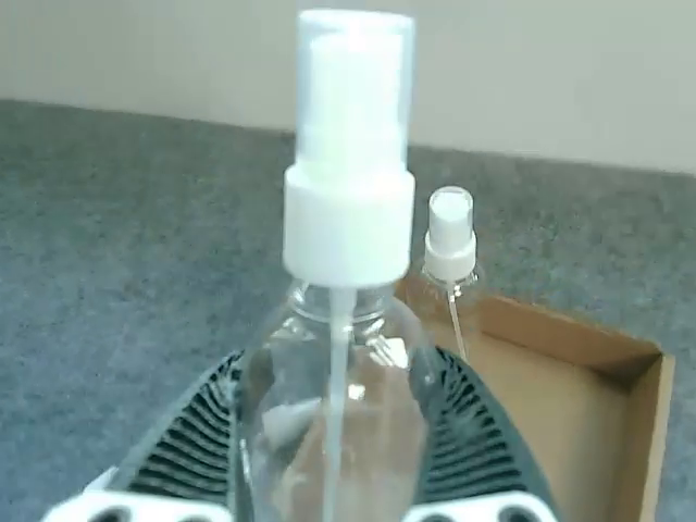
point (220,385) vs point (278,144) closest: point (220,385)
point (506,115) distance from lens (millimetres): 393
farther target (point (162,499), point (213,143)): point (213,143)
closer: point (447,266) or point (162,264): point (447,266)
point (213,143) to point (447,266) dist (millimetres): 326
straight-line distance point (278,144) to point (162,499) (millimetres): 406
